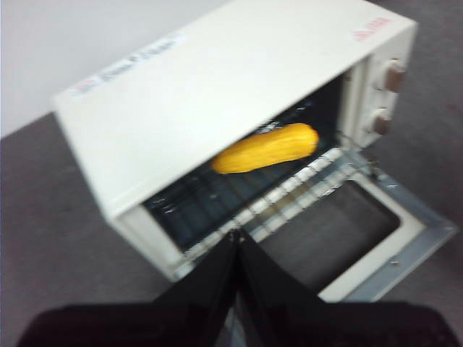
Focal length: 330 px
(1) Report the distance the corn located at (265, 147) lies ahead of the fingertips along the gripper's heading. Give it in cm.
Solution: 26.4 cm.
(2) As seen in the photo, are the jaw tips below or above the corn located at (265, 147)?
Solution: Below.
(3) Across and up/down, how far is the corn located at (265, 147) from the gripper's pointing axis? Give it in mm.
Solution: 33 mm to the right, 33 mm down.
